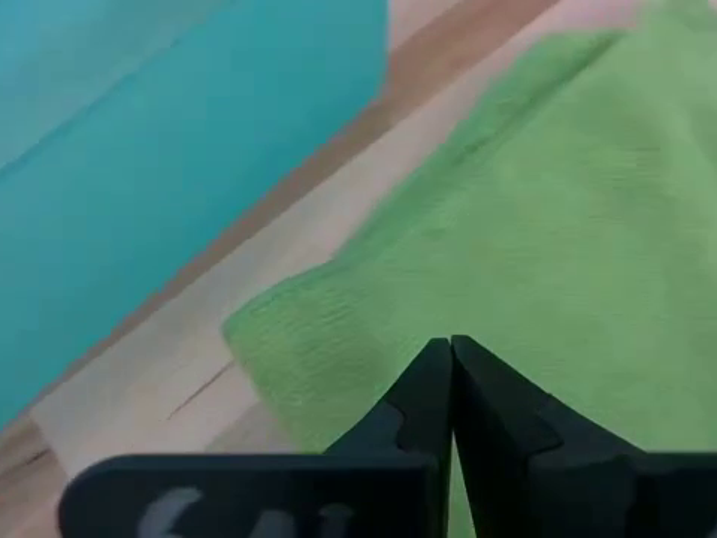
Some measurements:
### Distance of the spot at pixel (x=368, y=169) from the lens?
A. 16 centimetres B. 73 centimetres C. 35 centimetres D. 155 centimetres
A

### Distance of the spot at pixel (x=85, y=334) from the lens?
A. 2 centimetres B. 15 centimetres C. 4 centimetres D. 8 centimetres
B

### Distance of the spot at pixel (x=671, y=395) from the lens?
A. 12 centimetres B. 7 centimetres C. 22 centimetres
A

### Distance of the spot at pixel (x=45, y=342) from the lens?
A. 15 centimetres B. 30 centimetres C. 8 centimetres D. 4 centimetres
A

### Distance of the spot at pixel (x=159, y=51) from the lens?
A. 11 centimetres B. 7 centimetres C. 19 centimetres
C

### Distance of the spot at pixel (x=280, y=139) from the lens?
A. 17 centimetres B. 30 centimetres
A

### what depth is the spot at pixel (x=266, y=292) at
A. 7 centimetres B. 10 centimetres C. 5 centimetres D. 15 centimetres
D

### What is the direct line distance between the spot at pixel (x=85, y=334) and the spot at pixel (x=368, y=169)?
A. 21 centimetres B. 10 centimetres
B

